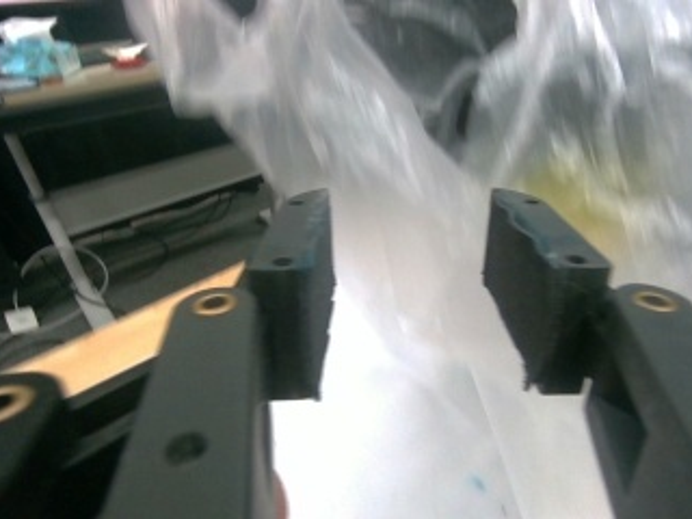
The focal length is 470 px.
Given the spot at column 163, row 280 and the spot at column 83, row 476, the farther one from the lens is the spot at column 163, row 280.
Between the spot at column 381, row 414 and the spot at column 145, row 152, the lens is nearest to the spot at column 381, row 414.
The spot at column 27, row 241 sits deeper in the scene than the spot at column 238, row 340, by 4.7 feet.
The camera sees the spot at column 115, row 275 at a depth of 5.6 feet.
